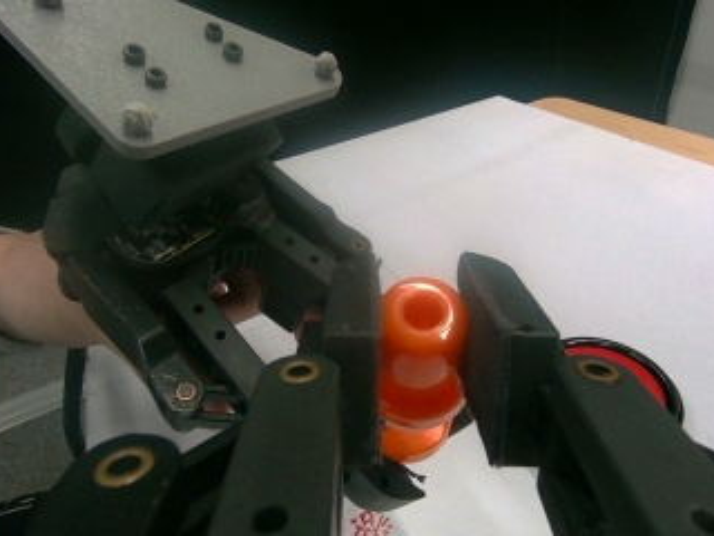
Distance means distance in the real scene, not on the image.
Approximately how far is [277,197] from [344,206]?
256 mm

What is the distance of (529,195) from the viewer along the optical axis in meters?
0.40

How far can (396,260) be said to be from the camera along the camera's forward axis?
0.35 metres

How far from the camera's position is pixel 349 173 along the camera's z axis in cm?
47.5

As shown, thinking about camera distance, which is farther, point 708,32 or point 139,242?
point 708,32

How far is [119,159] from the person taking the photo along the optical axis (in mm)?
114

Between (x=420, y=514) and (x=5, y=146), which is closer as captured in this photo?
(x=420, y=514)

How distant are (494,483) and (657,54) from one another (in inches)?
55.72

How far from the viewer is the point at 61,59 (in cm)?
9.3

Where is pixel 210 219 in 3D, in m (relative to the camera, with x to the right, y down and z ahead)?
(-0.043, -0.014, 0.145)

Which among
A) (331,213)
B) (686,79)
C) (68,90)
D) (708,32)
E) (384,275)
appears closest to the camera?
(68,90)

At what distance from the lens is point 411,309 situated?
0.280 feet

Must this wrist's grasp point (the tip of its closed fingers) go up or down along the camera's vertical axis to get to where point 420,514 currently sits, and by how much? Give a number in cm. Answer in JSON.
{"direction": "down", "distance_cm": 9.5}

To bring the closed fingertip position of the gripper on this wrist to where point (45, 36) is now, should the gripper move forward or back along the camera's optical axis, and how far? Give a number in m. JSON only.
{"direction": "back", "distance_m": 0.018}

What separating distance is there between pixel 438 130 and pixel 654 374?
1.231 ft

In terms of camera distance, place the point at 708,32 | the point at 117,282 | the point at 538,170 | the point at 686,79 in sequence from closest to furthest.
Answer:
the point at 117,282, the point at 538,170, the point at 708,32, the point at 686,79

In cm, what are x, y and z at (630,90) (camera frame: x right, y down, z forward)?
(72.7, -47.2, 125.1)

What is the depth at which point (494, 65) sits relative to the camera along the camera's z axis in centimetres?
99.6

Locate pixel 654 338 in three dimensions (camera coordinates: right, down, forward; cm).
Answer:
(16.1, 3.8, 25.5)

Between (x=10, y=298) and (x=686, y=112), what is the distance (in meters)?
1.87

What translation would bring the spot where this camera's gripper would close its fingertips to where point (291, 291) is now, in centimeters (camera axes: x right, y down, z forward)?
(-3.6, 0.2, 5.8)

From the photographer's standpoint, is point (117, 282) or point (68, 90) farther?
point (117, 282)

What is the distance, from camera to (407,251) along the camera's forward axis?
1.164 feet

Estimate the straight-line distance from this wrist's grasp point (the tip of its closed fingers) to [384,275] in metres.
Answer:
0.22

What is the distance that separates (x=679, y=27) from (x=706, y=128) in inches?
14.88

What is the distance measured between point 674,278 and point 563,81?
0.99m

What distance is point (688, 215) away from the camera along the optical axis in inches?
13.50
